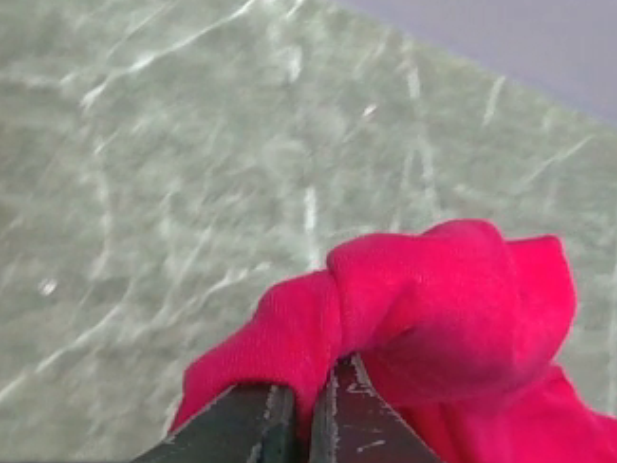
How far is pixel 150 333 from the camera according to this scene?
384 millimetres

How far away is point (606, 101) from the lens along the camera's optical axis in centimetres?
63.5

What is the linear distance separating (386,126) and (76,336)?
0.262m

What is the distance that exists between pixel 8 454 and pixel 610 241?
46.3cm

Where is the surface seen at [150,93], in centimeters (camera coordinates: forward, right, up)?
(44.8, -9.3, 8.1)

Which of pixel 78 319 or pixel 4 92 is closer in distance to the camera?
pixel 78 319

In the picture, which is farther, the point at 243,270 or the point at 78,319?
the point at 243,270

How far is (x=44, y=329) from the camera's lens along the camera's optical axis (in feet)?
1.186

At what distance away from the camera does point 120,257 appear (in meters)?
0.395

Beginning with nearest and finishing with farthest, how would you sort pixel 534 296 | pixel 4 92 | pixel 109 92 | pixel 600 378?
pixel 534 296, pixel 4 92, pixel 109 92, pixel 600 378

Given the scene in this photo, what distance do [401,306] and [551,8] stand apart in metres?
0.489

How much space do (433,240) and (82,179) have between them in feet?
0.988

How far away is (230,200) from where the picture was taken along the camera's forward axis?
1.447 feet

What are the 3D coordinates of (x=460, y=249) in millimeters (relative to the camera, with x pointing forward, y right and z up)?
(140, 29, -3)

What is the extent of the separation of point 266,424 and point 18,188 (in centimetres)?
32.9

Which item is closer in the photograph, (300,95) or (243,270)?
(243,270)

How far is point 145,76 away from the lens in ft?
1.479

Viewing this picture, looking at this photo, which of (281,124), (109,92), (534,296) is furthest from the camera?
(281,124)

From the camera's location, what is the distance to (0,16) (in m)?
0.424

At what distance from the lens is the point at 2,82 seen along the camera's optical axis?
407mm

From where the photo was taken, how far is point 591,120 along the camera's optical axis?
64.5 centimetres

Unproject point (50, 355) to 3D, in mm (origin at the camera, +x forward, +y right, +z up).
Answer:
(358, -122, -59)

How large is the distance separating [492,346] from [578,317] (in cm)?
42.9
